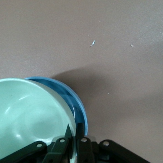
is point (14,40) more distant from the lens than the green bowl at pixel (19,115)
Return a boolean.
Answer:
True
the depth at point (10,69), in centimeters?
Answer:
24.3
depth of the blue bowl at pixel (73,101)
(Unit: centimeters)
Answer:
20.1
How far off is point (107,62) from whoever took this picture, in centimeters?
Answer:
20.6
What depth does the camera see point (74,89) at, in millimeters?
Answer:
223
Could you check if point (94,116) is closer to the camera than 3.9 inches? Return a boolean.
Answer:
False
